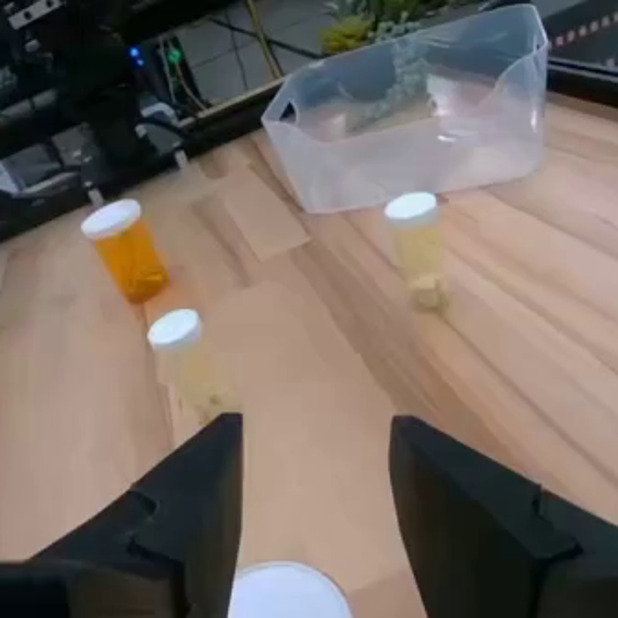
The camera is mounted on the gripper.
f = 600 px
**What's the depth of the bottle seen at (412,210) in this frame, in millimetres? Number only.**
300

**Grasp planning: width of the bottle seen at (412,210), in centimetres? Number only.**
2.4

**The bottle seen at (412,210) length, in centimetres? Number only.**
6.6

